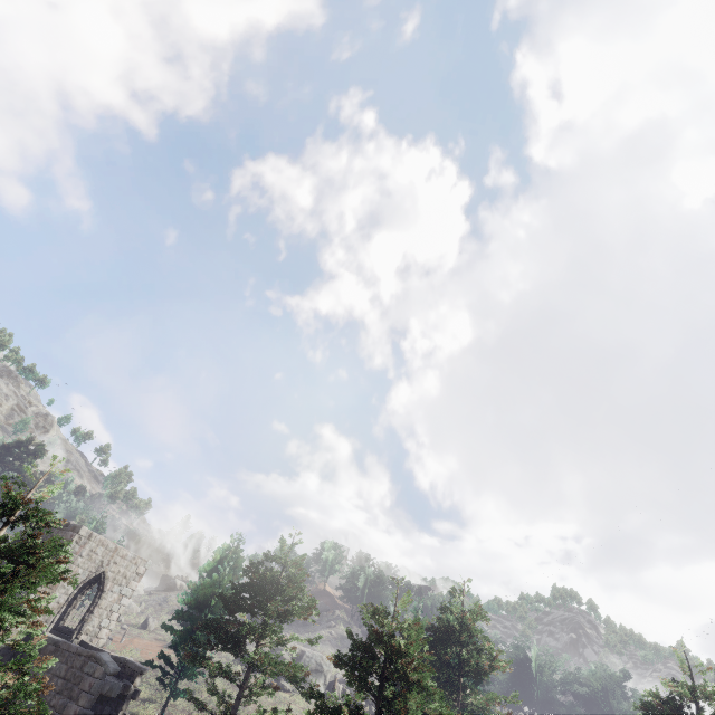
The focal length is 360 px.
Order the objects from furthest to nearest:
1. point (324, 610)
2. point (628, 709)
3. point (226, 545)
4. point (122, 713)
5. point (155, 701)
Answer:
point (324, 610)
point (628, 709)
point (226, 545)
point (155, 701)
point (122, 713)

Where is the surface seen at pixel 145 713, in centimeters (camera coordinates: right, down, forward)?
(-1390, 2336, 2347)

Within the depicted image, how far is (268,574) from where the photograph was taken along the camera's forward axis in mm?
18453

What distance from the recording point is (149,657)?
3681cm

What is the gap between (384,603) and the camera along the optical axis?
74125 mm

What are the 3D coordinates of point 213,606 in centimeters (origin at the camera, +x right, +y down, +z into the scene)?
(-986, 1707, 2455)

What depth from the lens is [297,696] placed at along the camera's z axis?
36.8 m

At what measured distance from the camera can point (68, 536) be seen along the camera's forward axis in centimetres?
1967

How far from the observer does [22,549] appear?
911 centimetres

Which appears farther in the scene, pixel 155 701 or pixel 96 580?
pixel 155 701

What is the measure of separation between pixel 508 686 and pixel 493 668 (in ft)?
157

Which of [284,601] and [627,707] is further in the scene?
[627,707]

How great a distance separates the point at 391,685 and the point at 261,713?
905cm

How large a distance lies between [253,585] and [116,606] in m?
10.0

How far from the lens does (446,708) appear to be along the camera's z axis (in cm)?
1098

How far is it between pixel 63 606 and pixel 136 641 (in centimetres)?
3294

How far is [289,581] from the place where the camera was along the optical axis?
61.3ft

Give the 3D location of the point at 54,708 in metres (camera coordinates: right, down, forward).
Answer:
(-12.61, 14.60, 14.86)

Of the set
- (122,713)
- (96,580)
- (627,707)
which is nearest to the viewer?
(122,713)

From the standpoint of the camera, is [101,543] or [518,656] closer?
[101,543]

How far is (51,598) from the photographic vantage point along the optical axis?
33.7ft

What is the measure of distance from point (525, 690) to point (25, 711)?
6526 centimetres

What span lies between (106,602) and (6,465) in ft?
121
